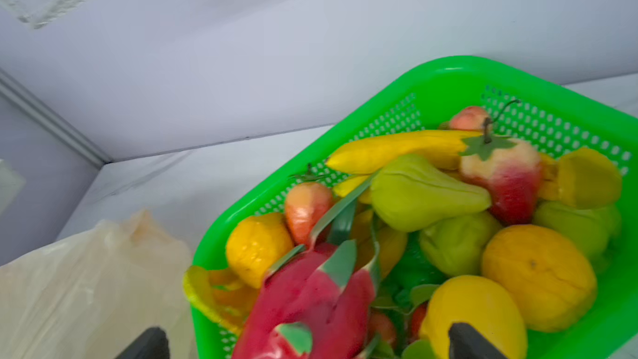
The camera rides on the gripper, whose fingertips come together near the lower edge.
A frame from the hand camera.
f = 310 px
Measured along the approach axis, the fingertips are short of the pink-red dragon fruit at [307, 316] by 84 millimetres.
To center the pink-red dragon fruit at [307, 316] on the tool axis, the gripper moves 4 millimetres to the right and 96 millimetres down.
